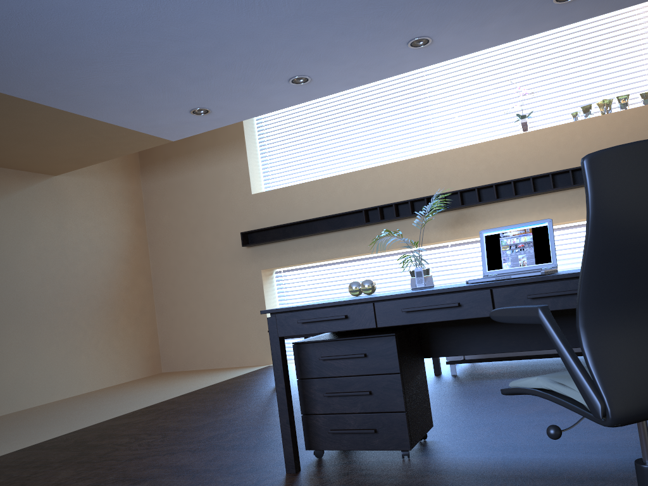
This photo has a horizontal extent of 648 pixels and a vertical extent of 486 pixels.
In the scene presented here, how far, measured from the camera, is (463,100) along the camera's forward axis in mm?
7399

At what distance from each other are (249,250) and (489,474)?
20.3ft

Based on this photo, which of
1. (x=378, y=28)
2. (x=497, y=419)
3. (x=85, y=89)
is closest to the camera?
(x=497, y=419)

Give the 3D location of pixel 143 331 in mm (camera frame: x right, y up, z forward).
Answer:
(-2845, -1171, 8864)

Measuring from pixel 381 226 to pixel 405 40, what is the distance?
3018 mm

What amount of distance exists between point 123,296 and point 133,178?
6.45 ft

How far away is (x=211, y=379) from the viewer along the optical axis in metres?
7.43

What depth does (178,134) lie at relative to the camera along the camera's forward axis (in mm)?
6661

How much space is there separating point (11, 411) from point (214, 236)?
356 cm

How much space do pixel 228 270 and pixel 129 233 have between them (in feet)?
5.75

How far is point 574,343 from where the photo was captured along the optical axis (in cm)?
315

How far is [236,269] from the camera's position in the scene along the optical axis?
8.50m

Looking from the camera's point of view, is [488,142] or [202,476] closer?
[202,476]

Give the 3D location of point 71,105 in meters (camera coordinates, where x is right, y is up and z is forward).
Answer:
(-2.42, 1.45, 5.38)

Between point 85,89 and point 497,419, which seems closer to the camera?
point 497,419

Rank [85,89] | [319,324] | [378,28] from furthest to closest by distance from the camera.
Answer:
[85,89], [378,28], [319,324]

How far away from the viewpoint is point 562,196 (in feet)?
21.5

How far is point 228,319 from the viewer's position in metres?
8.55

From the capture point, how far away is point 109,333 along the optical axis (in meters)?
8.24

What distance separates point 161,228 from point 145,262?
24.2 inches

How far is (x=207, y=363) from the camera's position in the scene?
28.6 feet

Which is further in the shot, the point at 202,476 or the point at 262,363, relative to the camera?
the point at 262,363

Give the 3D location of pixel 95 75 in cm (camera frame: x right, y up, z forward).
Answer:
(-194, 155, 478)
